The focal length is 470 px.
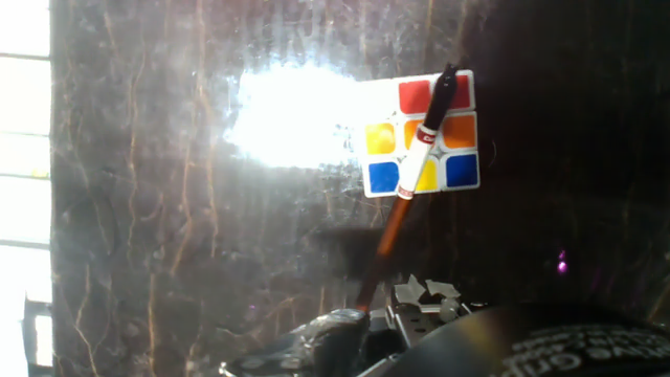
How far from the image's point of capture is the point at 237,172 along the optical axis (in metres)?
0.284

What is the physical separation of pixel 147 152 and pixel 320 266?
4.91 inches

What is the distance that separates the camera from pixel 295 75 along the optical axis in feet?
0.899

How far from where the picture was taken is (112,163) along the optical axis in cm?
28.6

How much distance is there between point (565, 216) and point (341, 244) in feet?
0.441

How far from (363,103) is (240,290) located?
14.7 centimetres

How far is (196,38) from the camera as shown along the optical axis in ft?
0.892

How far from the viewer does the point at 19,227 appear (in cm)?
29.5

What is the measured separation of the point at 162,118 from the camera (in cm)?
28.0

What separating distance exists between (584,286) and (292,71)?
21.7 cm

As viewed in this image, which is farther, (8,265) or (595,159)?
(8,265)

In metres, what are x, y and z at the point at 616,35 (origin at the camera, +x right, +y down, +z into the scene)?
(0.152, -0.087, 0.264)

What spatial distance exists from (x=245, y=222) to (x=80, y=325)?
127 millimetres

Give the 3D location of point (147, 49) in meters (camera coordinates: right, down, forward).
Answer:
(-0.112, -0.082, 0.274)

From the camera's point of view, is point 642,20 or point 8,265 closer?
point 642,20

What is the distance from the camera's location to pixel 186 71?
275 millimetres

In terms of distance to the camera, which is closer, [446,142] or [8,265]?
[446,142]

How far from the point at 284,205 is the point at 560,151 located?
16.5cm

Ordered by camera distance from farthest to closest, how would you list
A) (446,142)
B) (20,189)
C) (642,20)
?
1. (20,189)
2. (642,20)
3. (446,142)

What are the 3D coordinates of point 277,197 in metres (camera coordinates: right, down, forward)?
(-0.039, 0.003, 0.286)

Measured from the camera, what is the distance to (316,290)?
0.294 m

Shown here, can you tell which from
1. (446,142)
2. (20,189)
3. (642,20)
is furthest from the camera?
(20,189)

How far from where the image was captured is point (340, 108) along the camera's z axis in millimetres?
276
